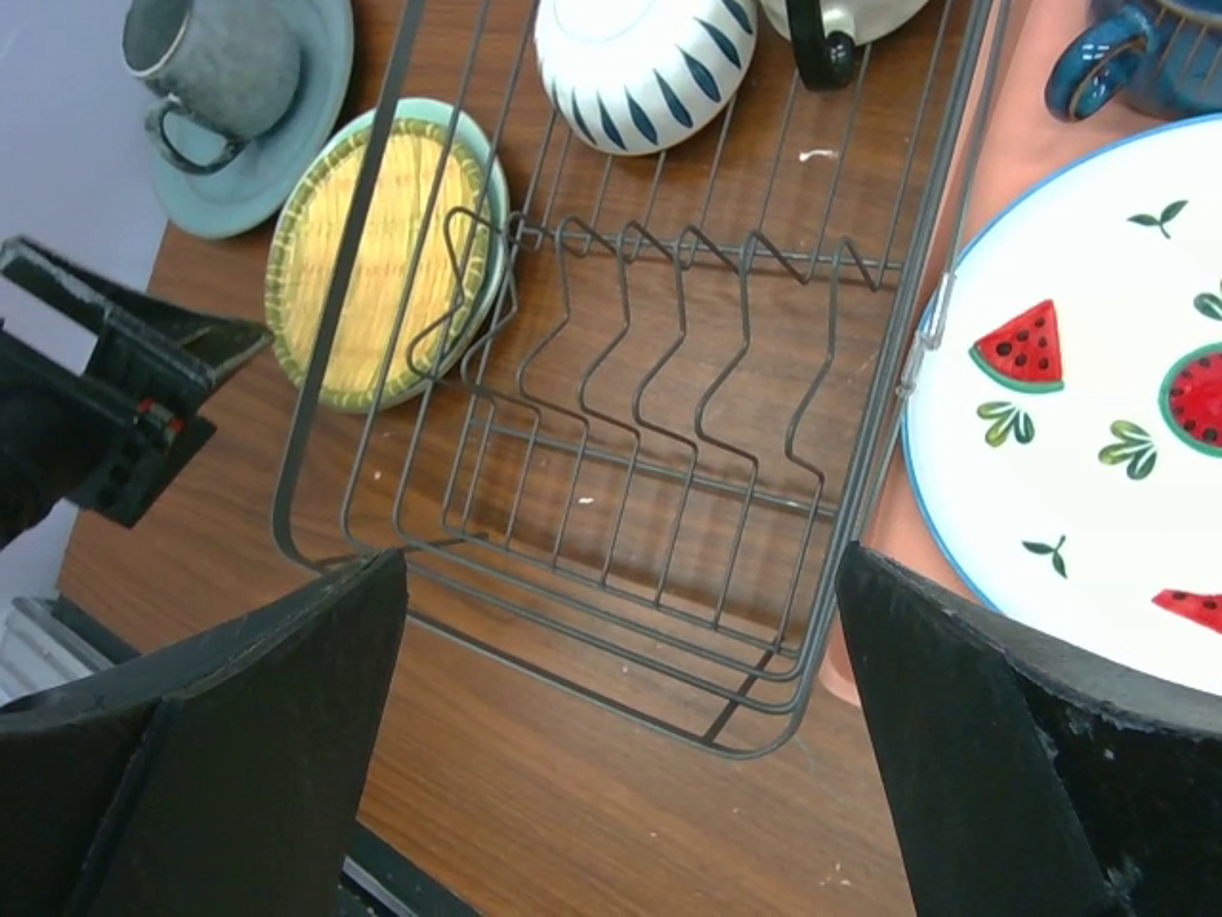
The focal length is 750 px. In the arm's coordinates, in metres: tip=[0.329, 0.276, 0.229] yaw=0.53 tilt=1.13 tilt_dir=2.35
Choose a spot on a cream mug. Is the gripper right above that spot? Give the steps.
Cream mug: pixel (841, 29)
Going straight down, the gripper lands at: (842, 592)
Offset right in the picture ≈ 0.024 m
Offset up in the picture ≈ 0.233 m
Picture right, in the arm's axes = (cos(yaw), sin(yaw)) = (cos(0.53), sin(0.53)) = (0.863, 0.506)
Picture up, in the arm's axes = (-sin(yaw), cos(yaw)) = (-0.506, 0.863)
Move = offset right × picture right + offset up × picture up = 0.024 × (0.863, 0.506) + 0.233 × (-0.506, 0.863) = (-0.097, 0.213) m
Target = tip + move = (0.329, 0.276) + (-0.097, 0.213) = (0.232, 0.489) m
Distance to move = √((-0.097)² + 0.213²) = 0.234 m
Lined up (within 0.02 m)? 0.234 ≥ 0.02, so no
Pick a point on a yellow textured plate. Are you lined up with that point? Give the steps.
Yellow textured plate: pixel (373, 258)
Going straight down, the gripper lands at: (842, 592)
Offset right in the picture ≈ -0.271 m
Offset up in the picture ≈ 0.206 m
Picture right, in the arm's axes = (cos(yaw), sin(yaw)) = (cos(0.53), sin(0.53)) = (0.863, 0.506)
Picture up, in the arm's axes = (-sin(yaw), cos(yaw)) = (-0.506, 0.863)
Move = offset right × picture right + offset up × picture up = -0.271 × (0.863, 0.506) + 0.206 × (-0.506, 0.863) = (-0.338, 0.041) m
Target = tip + move = (0.329, 0.276) + (-0.338, 0.041) = (-0.009, 0.317) m
Distance to move = √((-0.338)² + 0.041²) = 0.340 m
Lined up (within 0.02 m)? 0.340 ≥ 0.02, so no
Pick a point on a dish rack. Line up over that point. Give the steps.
Dish rack: pixel (711, 256)
Going straight down, the gripper lands at: (842, 592)
Offset right in the picture ≈ -0.056 m
Offset up in the picture ≈ 0.168 m
Picture right, in the arm's axes = (cos(yaw), sin(yaw)) = (cos(0.53), sin(0.53)) = (0.863, 0.506)
Picture up, in the arm's axes = (-sin(yaw), cos(yaw)) = (-0.506, 0.863)
Move = offset right × picture right + offset up × picture up = -0.056 × (0.863, 0.506) + 0.168 × (-0.506, 0.863) = (-0.133, 0.117) m
Target = tip + move = (0.329, 0.276) + (-0.133, 0.117) = (0.196, 0.393) m
Distance to move = √((-0.133)² + 0.117²) = 0.177 m
Lined up before moving (within 0.02 m)? 0.177 ≥ 0.02, so no
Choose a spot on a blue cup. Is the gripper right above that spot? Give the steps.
Blue cup: pixel (1127, 58)
Going straight down, the gripper lands at: (842, 592)
Offset right in the picture ≈ 0.118 m
Offset up in the picture ≈ 0.174 m
Picture right, in the arm's axes = (cos(yaw), sin(yaw)) = (cos(0.53), sin(0.53)) = (0.863, 0.506)
Picture up, in the arm's axes = (-sin(yaw), cos(yaw)) = (-0.506, 0.863)
Move = offset right × picture right + offset up × picture up = 0.118 × (0.863, 0.506) + 0.174 × (-0.506, 0.863) = (0.014, 0.210) m
Target = tip + move = (0.329, 0.276) + (0.014, 0.210) = (0.343, 0.486) m
Distance to move = √(0.014² + 0.210²) = 0.210 m
Lined up (within 0.02 m)? 0.210 ≥ 0.02, so no
